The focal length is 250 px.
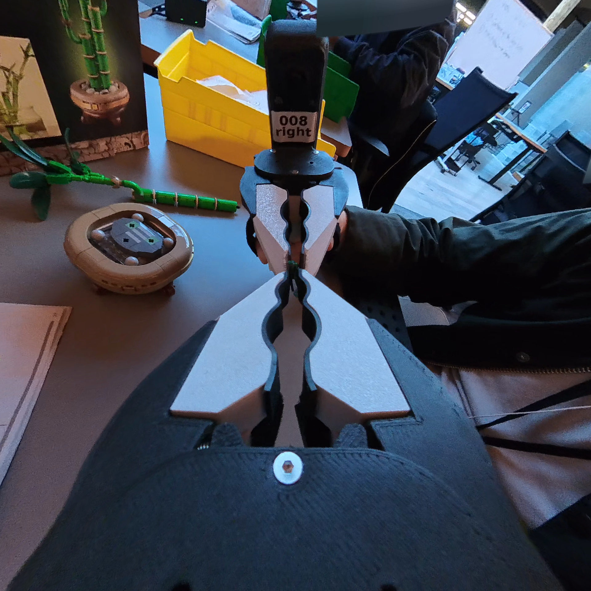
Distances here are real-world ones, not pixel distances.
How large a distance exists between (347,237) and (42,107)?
367 mm

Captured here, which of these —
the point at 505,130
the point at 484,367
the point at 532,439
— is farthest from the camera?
the point at 505,130

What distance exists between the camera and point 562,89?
164.43 inches

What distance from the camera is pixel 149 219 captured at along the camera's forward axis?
0.261m

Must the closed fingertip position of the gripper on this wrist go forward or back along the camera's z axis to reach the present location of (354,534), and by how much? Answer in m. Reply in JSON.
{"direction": "back", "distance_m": 0.111}

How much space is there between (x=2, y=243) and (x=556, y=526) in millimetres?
587

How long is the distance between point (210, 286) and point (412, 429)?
0.278 metres

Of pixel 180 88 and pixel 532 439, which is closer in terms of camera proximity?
pixel 532 439

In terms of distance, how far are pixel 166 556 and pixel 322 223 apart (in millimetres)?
173

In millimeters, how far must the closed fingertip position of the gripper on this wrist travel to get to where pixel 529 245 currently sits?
340

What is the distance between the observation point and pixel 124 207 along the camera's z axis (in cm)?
25.0

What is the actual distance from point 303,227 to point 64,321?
0.228 meters

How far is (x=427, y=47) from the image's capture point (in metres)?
0.760

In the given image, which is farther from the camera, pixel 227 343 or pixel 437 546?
pixel 227 343

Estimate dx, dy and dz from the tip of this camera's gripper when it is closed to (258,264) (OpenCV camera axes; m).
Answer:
(-0.052, -0.029, 0.198)

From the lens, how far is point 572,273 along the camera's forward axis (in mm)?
278

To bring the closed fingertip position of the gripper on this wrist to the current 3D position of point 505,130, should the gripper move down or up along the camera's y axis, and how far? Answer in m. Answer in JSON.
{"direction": "up", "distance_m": 2.731}

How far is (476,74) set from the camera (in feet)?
3.468

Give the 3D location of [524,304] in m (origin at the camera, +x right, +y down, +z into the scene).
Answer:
(0.291, 0.012, 0.316)

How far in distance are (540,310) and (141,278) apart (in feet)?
1.434

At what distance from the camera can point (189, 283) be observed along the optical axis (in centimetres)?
29.1

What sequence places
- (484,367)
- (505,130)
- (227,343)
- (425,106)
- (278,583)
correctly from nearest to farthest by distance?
(278,583) < (227,343) < (484,367) < (425,106) < (505,130)

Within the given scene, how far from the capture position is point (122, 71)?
0.300 metres

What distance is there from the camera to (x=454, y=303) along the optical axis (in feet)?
1.341

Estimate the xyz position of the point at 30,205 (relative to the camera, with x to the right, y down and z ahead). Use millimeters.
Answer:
(-286, -97, 267)

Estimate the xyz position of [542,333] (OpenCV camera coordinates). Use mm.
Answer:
(280, 43, 281)

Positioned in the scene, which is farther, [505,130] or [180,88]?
[505,130]
